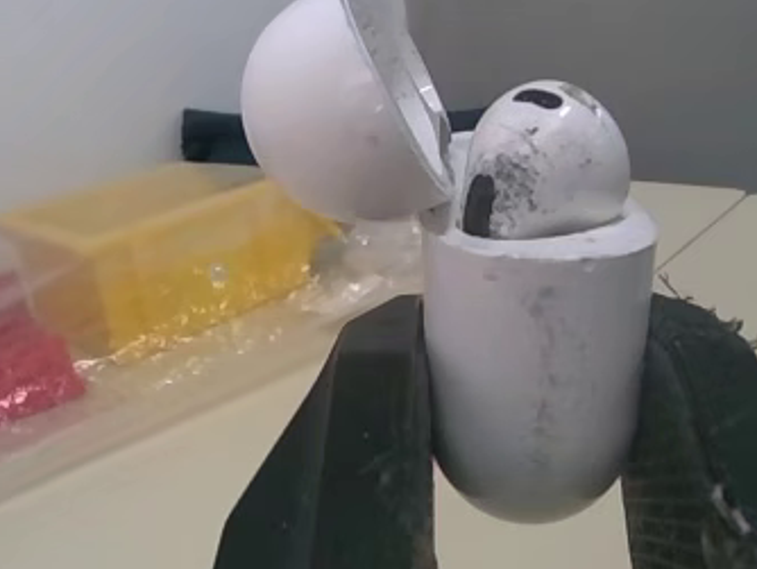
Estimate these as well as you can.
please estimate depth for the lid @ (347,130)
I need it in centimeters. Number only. 7.1
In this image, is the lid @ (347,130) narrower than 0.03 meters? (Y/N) Y.
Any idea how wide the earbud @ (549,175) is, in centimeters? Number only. 1.4
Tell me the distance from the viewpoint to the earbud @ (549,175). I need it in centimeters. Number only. 7.3
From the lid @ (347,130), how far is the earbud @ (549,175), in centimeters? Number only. 1.7
